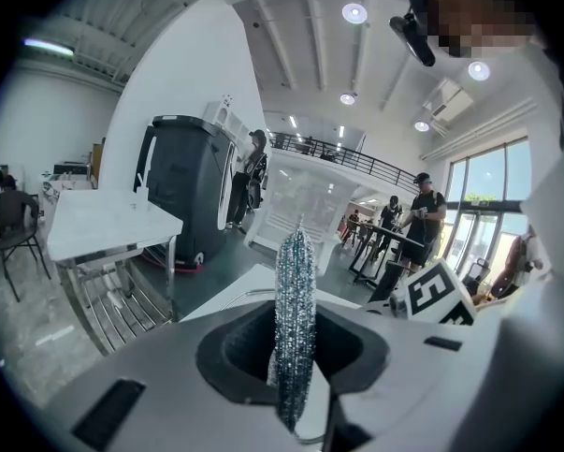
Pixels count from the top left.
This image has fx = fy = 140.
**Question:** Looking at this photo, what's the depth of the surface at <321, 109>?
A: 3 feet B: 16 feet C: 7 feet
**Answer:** B

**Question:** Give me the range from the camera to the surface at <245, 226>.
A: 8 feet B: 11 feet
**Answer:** A

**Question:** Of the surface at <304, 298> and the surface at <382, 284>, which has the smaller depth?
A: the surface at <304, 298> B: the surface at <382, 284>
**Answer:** A

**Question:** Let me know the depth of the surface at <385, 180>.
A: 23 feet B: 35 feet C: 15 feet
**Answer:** C

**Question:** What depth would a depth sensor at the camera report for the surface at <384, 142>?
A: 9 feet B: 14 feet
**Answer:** B

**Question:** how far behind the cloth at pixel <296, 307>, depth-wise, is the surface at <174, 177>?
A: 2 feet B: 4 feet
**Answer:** A

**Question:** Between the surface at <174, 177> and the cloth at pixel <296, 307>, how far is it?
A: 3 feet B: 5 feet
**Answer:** A

